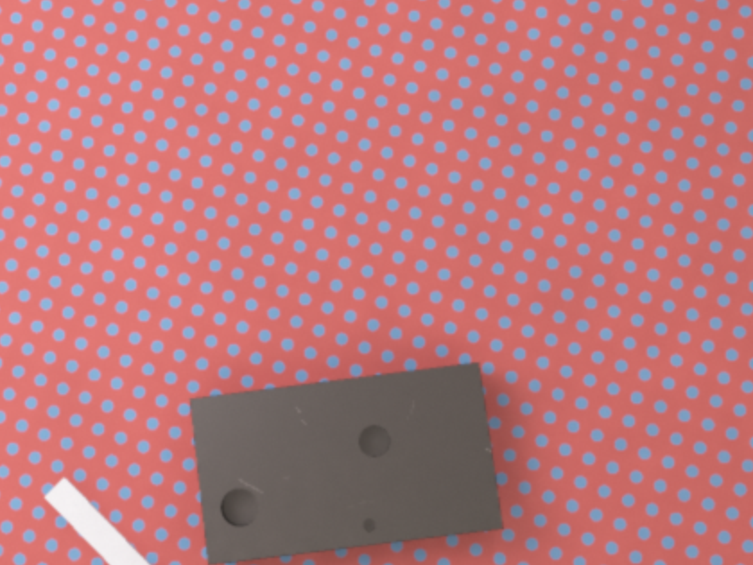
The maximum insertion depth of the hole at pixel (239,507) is 0.01 meters.
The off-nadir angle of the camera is 9°.
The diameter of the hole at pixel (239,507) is 0.02 meters.
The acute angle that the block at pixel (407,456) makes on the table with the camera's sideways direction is 8°.
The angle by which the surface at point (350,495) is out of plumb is 90°.
